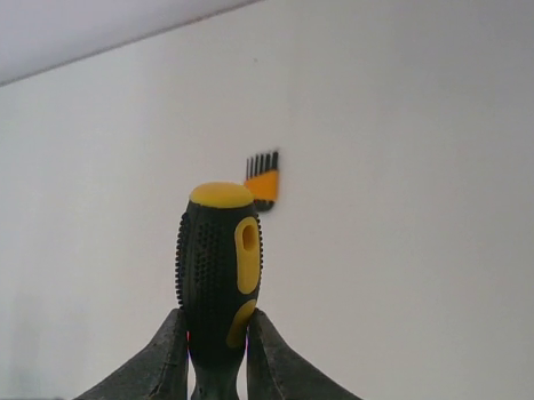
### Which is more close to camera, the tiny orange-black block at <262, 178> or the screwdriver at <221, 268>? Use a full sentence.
Of the tiny orange-black block at <262, 178> and the screwdriver at <221, 268>, the lower depth value goes to the screwdriver.

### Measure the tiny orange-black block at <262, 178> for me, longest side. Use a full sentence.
The overall length of the tiny orange-black block at <262, 178> works out to 6.0 cm.

